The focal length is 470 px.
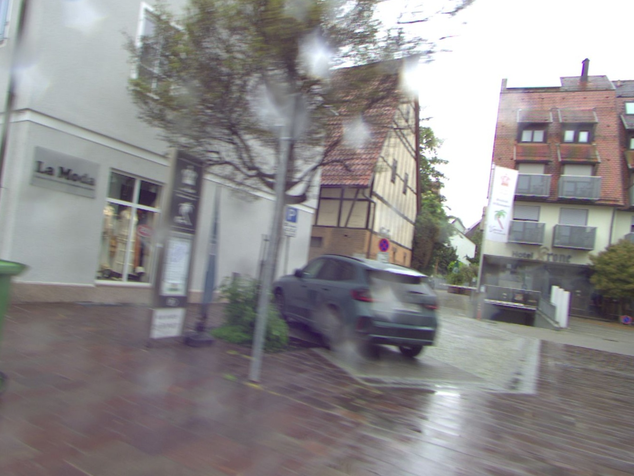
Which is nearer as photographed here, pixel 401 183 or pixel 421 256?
pixel 401 183

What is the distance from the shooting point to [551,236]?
30635 mm

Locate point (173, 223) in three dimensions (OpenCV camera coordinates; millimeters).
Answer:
(-1922, -188, 6085)

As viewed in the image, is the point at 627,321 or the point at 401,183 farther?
the point at 627,321

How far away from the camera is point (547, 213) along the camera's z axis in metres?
30.9

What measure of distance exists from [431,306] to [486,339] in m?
7.00

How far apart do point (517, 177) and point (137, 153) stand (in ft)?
77.6

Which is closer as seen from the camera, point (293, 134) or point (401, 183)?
point (293, 134)

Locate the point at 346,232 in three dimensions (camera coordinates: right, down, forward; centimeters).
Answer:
(120, -21, 2008)

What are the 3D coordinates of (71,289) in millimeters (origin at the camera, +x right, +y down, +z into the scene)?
(-4455, 899, 8018)

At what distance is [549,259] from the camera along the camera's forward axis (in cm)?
3054

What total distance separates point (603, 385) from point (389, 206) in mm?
14362

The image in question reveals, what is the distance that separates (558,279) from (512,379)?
26720 mm

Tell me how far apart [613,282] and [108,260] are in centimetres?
2774

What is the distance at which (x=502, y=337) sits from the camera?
594 inches

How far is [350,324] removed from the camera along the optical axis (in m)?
7.62

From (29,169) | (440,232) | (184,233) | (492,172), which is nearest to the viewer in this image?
(184,233)

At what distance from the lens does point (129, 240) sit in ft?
30.2

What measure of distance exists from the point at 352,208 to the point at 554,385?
12.6 meters

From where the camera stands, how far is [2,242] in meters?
7.22

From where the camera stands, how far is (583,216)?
30364 mm

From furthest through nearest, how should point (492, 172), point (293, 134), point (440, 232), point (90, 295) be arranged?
point (440, 232) > point (492, 172) > point (90, 295) > point (293, 134)

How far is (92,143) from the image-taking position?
821 cm
